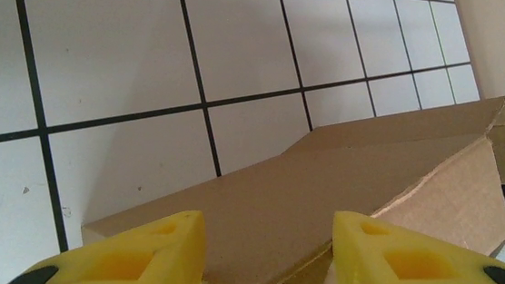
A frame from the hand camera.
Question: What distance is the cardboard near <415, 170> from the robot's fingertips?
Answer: It's 78 mm.

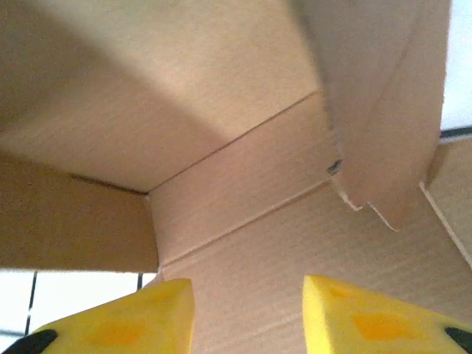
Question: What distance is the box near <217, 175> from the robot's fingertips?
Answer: It's 109 mm.

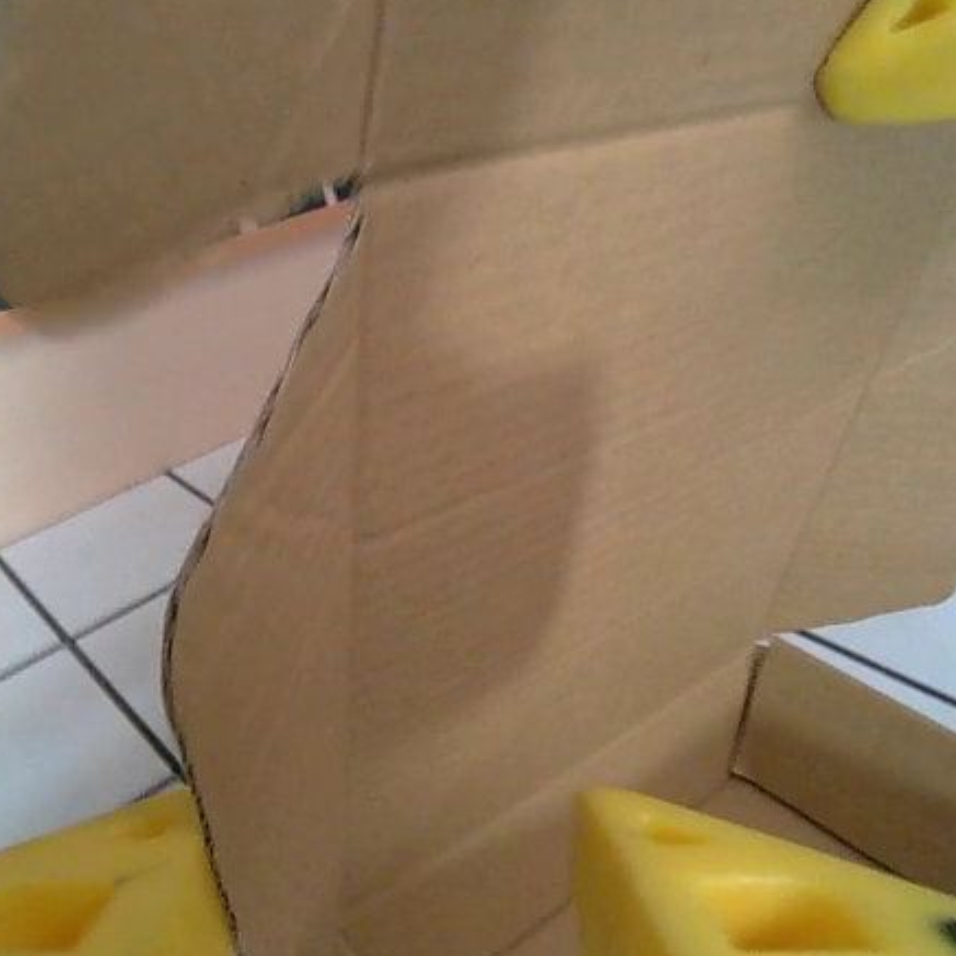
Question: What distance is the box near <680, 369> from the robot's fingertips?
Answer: It's 87 mm.

